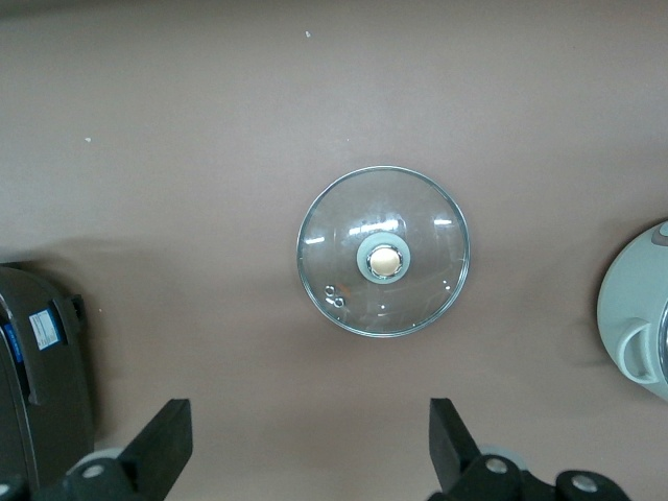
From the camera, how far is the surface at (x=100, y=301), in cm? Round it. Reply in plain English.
From the viewpoint of this photo, the surface at (x=100, y=301) is 59 cm away.
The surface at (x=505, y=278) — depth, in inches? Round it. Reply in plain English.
The camera is separated from the surface at (x=505, y=278) by 22 in.
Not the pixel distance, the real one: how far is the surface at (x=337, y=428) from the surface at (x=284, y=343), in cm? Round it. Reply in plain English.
The distance separating the surface at (x=337, y=428) and the surface at (x=284, y=343) is roughly 15 cm.
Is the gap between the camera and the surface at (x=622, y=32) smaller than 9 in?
no
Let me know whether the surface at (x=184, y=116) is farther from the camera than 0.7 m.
no
